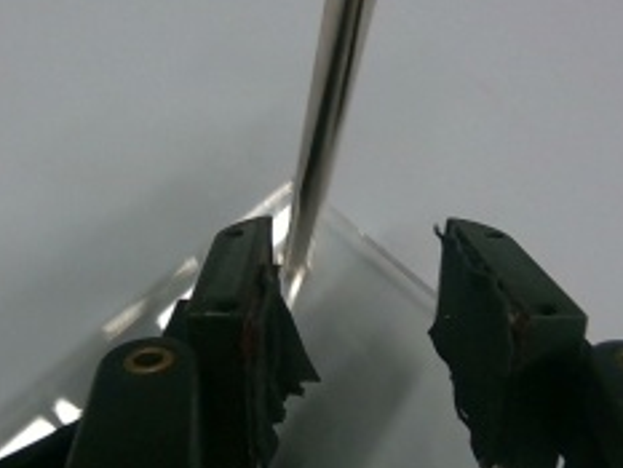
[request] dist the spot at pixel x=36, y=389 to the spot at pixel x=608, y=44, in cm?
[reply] It comes to 18.9 cm.
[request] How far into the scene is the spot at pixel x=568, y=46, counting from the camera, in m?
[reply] I'd say 0.183 m.
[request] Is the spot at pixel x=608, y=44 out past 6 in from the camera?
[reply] yes
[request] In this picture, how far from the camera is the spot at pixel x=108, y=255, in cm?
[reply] 12.3 cm, roughly.
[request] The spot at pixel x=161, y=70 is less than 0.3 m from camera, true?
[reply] yes
